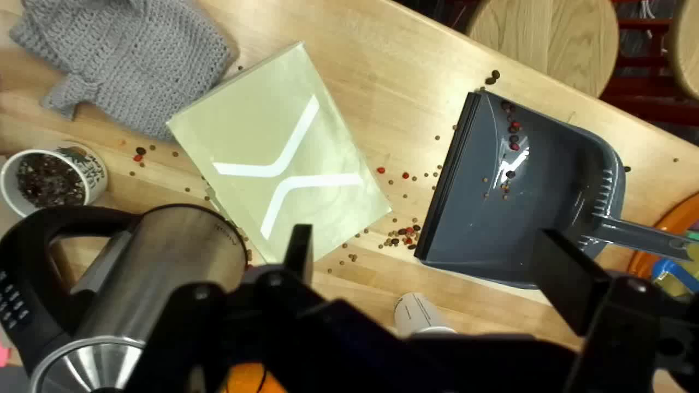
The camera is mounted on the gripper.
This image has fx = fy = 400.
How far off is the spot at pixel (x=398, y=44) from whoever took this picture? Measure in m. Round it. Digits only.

0.44

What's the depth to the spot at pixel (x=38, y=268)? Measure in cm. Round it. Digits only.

31

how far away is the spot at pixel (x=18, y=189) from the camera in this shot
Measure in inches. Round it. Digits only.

16

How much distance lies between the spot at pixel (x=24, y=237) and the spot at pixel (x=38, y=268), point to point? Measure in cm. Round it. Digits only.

3

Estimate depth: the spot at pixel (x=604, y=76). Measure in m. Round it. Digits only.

0.83

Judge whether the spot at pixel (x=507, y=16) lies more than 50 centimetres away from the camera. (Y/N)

Y

